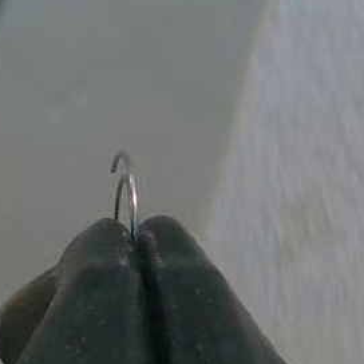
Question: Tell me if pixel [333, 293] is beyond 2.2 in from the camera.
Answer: yes

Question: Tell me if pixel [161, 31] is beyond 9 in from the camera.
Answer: no

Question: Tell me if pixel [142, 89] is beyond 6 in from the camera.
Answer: no

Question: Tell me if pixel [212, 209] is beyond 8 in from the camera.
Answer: no

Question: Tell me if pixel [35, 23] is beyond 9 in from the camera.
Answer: no

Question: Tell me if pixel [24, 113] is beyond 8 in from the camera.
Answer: no

